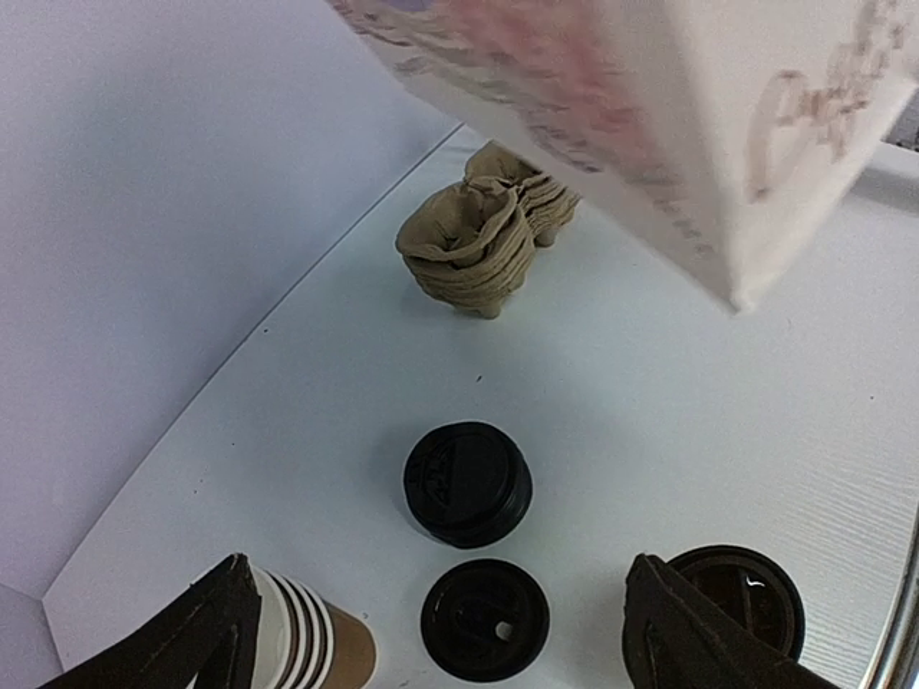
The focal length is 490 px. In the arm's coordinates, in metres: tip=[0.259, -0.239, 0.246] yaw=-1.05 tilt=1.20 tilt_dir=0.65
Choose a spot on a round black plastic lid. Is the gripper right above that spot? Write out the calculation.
Round black plastic lid: at (735, 577)
Spot straight below the gripper: (568, 658)
Gap right in the image ≈ 0.092 m
Gap up in the image ≈ 0.014 m
Image right, in the arm's axes = (cos(yaw), sin(yaw)) = (cos(-1.05), sin(-1.05)) = (0.498, -0.867)
Image up, in the arm's axes = (-sin(yaw), cos(yaw)) = (0.867, 0.498)
Move = gap right × image right + gap up × image up = 0.092 × (0.498, -0.867) + 0.014 × (0.867, 0.498) = (0.058, -0.073) m
New position = tip + move = (0.259, -0.239) + (0.058, -0.073) = (0.317, -0.312) m
Length of the move = √(0.058² + (-0.073)²) = 0.093 m
Lined up (within 0.02 m)? 0.093 ≥ 0.02, so no
